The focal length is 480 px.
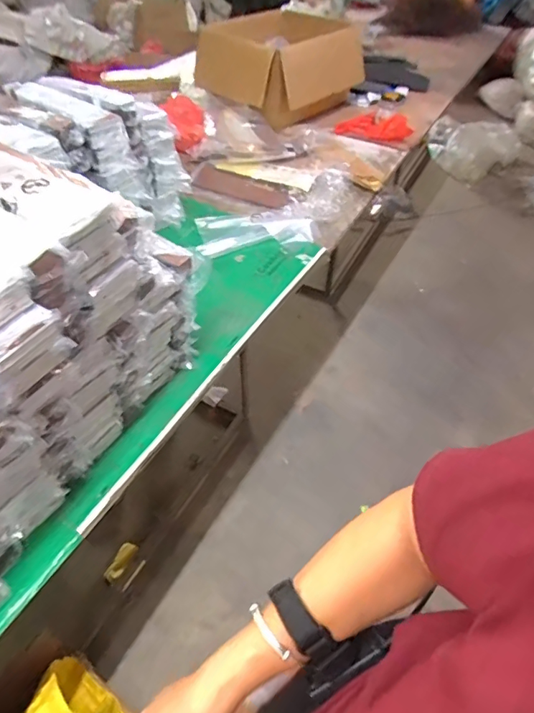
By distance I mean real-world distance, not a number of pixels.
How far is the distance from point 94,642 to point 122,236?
3.227ft

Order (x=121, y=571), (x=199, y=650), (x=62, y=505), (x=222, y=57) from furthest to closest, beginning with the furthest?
(x=222, y=57) > (x=121, y=571) > (x=199, y=650) > (x=62, y=505)

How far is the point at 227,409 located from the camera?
1.529 m

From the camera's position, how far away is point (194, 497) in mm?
1415

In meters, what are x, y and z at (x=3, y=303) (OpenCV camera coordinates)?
(-0.259, -0.052, 0.474)

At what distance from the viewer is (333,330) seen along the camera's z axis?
1.850 m

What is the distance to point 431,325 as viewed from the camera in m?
1.652

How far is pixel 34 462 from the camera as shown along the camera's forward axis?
0.656 meters

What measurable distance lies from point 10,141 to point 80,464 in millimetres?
561

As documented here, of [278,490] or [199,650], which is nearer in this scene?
[199,650]

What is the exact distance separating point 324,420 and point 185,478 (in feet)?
1.579

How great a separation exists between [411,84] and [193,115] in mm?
708

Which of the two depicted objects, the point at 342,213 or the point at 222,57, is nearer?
the point at 342,213

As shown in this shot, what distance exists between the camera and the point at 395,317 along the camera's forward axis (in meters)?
1.670

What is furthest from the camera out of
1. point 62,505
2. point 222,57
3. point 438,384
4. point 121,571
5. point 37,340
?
point 438,384

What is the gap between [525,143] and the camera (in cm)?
230.7

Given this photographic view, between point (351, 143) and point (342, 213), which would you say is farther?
point (351, 143)

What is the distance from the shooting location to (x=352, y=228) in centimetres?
209.7

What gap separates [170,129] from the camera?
40.69 inches

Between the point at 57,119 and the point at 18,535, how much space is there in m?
0.702

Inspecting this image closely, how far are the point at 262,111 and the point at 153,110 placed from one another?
55.3 cm

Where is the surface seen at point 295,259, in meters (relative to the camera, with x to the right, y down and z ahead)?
(0.066, -0.224, 1.118)

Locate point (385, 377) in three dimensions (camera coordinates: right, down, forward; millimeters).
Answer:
(398, 71, 1623)
